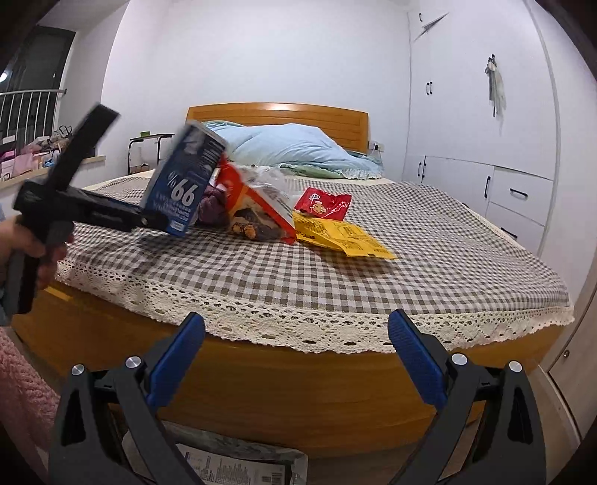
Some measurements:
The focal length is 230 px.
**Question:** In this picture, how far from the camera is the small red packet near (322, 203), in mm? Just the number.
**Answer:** 383

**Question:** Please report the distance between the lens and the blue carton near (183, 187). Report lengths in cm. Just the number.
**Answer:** 24.3

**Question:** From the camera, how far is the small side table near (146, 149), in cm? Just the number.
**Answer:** 172.4

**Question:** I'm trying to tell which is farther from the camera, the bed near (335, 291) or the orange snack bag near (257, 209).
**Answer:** orange snack bag

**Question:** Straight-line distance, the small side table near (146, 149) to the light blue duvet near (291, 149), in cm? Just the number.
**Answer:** 158.6

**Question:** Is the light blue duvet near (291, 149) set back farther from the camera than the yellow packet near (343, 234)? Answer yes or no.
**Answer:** yes

